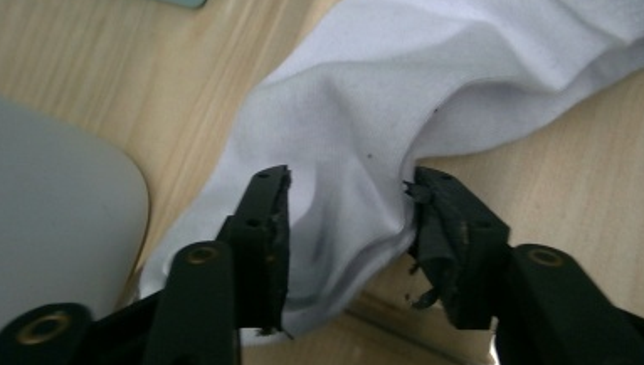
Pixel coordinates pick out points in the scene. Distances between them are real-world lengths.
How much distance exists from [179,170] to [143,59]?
54 millimetres

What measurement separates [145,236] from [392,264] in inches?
3.81

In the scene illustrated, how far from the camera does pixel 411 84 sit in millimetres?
94

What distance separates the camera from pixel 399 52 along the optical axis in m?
0.103

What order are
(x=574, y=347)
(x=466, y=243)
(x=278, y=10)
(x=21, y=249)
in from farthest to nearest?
1. (x=278, y=10)
2. (x=21, y=249)
3. (x=466, y=243)
4. (x=574, y=347)

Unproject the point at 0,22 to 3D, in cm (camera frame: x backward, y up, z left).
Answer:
(-18.0, 8.0, 16.1)

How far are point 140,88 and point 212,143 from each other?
0.045 m

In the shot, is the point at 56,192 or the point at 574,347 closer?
the point at 574,347

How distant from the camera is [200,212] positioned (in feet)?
0.379

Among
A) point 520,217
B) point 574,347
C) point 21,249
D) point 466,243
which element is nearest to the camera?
point 574,347

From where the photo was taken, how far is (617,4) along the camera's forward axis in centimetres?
10.9

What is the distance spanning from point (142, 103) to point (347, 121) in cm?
10.2

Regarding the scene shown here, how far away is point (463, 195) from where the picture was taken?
8.3 cm

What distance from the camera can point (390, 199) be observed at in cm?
9.2

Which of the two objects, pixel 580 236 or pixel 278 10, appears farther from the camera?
pixel 278 10

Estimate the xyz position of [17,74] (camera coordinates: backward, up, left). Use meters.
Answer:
(-0.172, 0.052, 0.146)

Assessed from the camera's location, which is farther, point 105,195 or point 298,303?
point 105,195

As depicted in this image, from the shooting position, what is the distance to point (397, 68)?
0.097 meters

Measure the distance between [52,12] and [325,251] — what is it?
0.181 meters

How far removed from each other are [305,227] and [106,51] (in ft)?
0.432

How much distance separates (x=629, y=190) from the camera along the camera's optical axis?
110mm

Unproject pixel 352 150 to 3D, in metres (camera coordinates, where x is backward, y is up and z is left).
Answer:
(-0.097, 0.009, -0.008)

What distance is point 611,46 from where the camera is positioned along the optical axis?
0.357 feet
